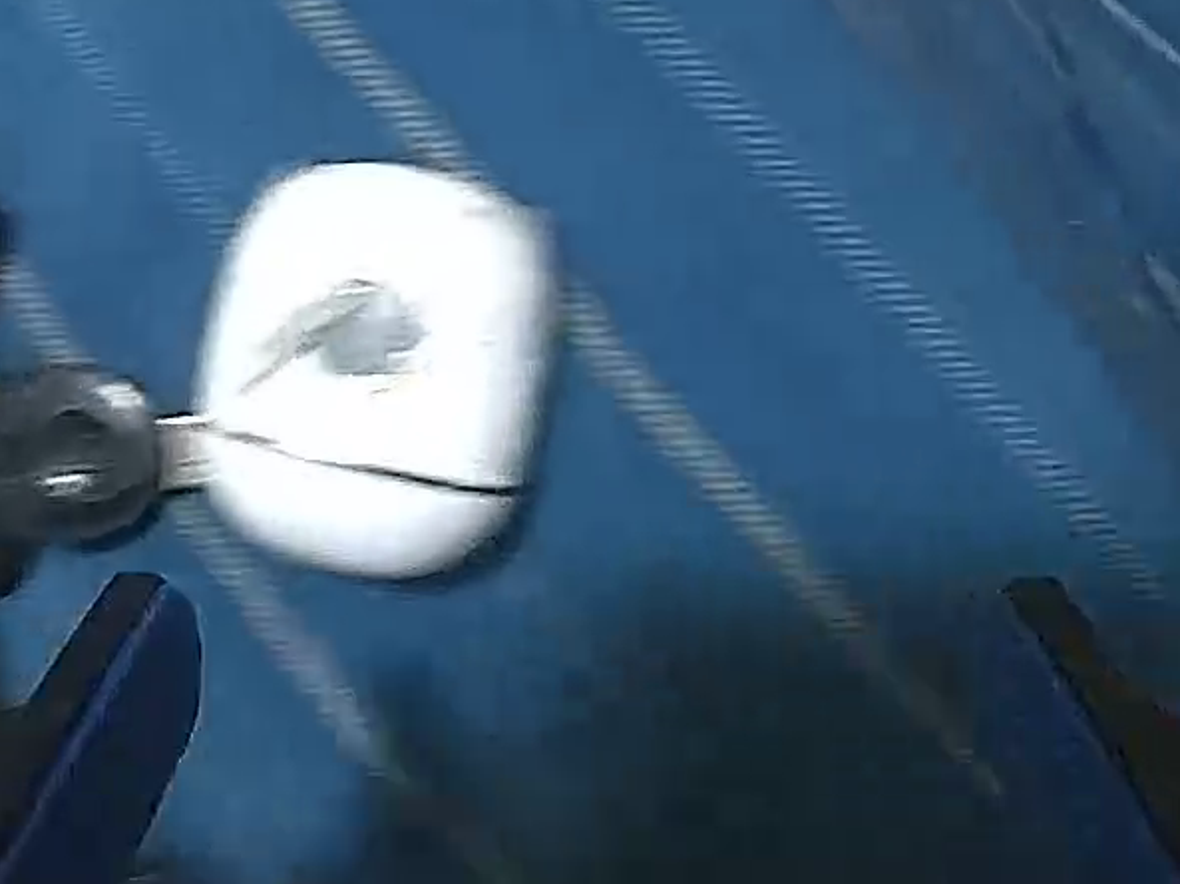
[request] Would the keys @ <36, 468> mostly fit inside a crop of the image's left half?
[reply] yes
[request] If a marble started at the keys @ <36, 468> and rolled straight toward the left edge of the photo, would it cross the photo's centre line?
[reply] no
